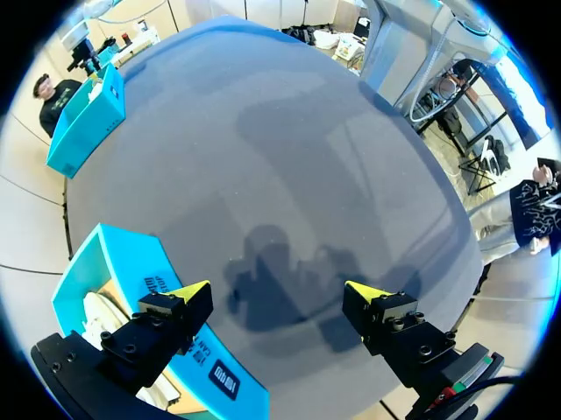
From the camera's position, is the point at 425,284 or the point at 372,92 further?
the point at 372,92

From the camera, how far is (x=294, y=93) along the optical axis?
36.7cm

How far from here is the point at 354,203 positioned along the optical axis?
31.1cm

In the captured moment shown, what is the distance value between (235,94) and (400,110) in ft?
2.644

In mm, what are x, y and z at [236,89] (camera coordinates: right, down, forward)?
(-103, -303, 368)

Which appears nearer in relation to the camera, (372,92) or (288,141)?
(288,141)

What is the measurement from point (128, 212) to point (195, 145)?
7.97 inches

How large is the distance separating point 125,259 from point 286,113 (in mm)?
387

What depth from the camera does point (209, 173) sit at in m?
0.316

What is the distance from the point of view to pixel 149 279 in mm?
196

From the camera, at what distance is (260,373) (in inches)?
9.37

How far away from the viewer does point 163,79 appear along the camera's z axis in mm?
390

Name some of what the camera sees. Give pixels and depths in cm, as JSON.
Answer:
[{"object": "dark bench", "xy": [289, 166], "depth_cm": 32.2}]

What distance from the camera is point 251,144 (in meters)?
0.331

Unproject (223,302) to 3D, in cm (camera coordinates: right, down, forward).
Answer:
(-8.9, 14.3, 26.8)

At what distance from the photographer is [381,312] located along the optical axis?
64mm

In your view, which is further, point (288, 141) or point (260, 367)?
point (288, 141)

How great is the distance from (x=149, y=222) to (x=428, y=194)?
59.2cm
